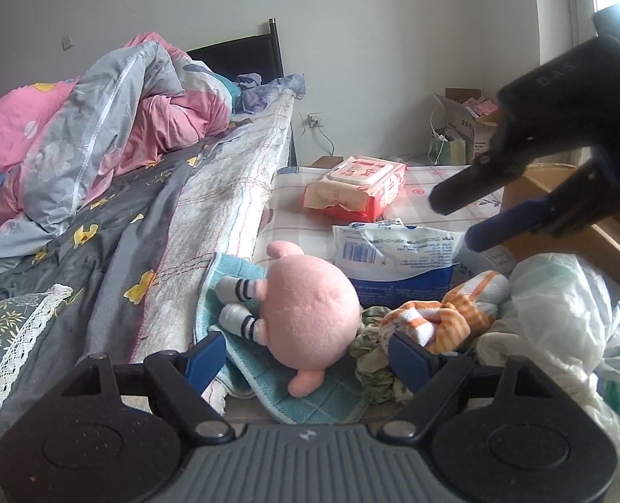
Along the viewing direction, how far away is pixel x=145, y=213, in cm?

about 53 cm

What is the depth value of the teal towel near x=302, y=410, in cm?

about 22 cm

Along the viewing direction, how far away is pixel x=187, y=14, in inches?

about 57 in

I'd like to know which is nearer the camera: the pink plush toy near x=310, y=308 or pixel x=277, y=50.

the pink plush toy near x=310, y=308

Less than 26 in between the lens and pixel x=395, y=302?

yes

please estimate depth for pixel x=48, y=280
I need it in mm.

about 404 mm

